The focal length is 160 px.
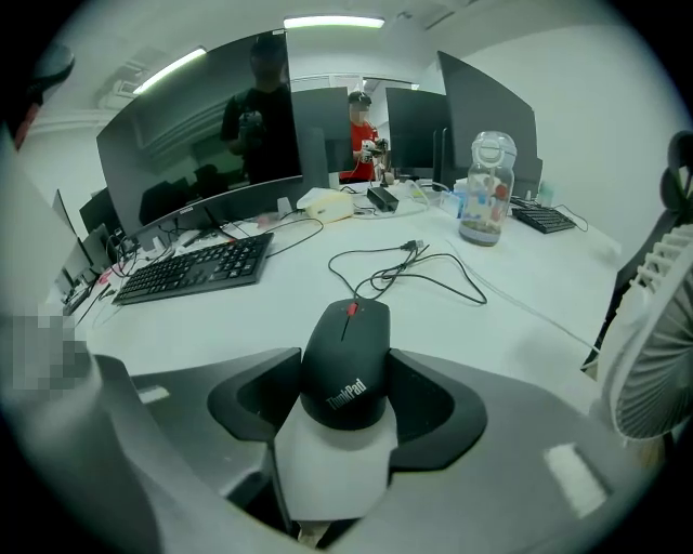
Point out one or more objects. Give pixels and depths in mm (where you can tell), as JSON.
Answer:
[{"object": "keyboard", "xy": [195, 267], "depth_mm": 218}, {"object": "black computer mouse", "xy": [349, 356], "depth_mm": 81}, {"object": "clear bottle", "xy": [484, 202]}]

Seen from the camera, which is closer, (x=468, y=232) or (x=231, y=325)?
(x=231, y=325)

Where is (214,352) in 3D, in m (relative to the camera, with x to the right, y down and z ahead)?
(-0.126, 0.077, 0.122)

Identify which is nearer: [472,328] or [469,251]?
[472,328]

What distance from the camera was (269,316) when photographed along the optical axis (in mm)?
159

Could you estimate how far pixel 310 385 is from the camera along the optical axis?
0.080m

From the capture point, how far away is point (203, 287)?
7.40 inches

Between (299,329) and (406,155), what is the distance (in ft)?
2.598

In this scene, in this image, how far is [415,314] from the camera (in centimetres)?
14.8

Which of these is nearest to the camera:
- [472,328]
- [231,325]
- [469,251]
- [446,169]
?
[472,328]

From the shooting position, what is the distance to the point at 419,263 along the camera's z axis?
0.706 feet

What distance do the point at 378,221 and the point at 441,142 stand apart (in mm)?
437

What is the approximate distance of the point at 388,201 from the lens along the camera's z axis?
0.398 m

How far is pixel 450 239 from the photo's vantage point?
0.873 ft

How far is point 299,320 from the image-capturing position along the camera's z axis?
6.01 inches

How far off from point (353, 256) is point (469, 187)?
22.9cm

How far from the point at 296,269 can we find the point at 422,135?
2.573 ft

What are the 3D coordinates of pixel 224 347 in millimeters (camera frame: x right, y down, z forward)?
(-117, 73, 127)
